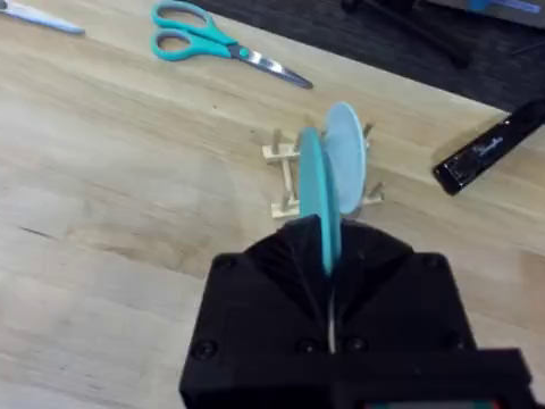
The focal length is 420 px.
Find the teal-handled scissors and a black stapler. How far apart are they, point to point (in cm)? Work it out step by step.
Teal-handled scissors: pixel (214, 36), depth ≈ 50.1 cm
Black stapler: pixel (489, 144), depth ≈ 46.4 cm
Gap in the image plane ≈ 34.6 cm
Depth gap = 50.1 - 46.4 = 3.7 cm
Distance = sqrt(gap in the image plane^2 + depth gap^2) = sqrt(34.6^2 + 3.7^2) = 34.8 cm
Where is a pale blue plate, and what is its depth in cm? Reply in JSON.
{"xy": [348, 153], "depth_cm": 40.6}
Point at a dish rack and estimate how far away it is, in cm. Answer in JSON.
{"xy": [288, 176], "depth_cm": 47.4}
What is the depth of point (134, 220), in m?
0.44
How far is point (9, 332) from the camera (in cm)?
39.7
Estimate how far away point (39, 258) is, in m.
0.42
